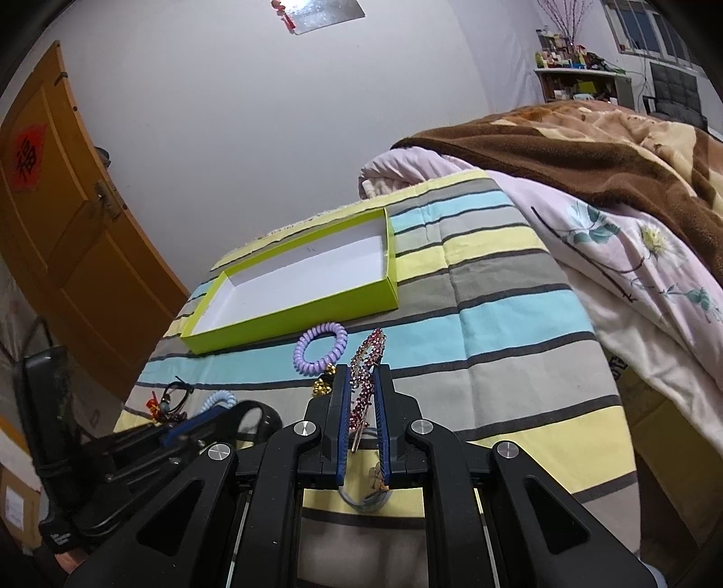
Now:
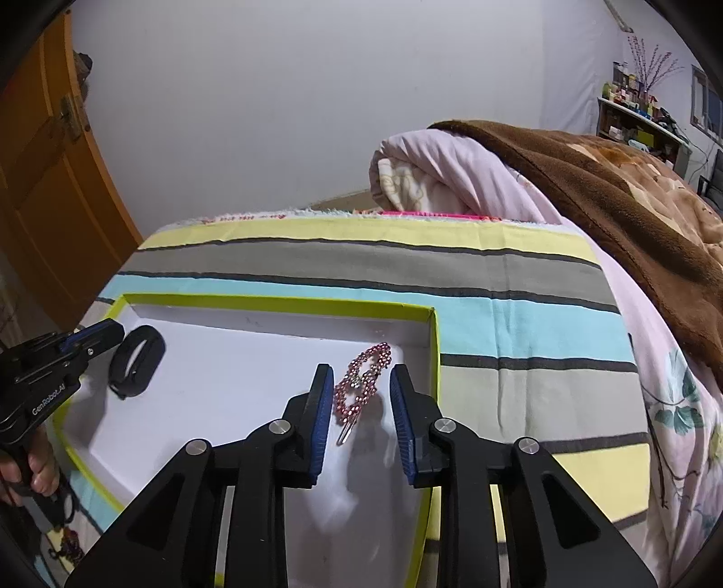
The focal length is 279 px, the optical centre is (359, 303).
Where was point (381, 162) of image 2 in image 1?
[364, 183]
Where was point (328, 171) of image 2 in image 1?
[330, 210]
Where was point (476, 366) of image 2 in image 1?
[414, 228]
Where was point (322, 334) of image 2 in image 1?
[345, 241]
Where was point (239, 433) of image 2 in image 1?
[314, 284]
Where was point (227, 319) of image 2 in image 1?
[297, 254]
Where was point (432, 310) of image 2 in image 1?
[383, 209]
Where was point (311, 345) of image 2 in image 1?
[341, 248]
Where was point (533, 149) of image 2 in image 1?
[459, 136]
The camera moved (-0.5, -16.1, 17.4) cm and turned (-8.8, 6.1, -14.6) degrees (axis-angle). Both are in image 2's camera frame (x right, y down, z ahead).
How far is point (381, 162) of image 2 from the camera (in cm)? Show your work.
Same point in image 1: (364, 183)
Lens distortion: too large to triangulate
Depth ≈ 49.9 cm
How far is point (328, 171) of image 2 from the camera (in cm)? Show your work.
Same point in image 1: (330, 210)
Lens distortion: too large to triangulate
Depth ≈ 109.5 cm
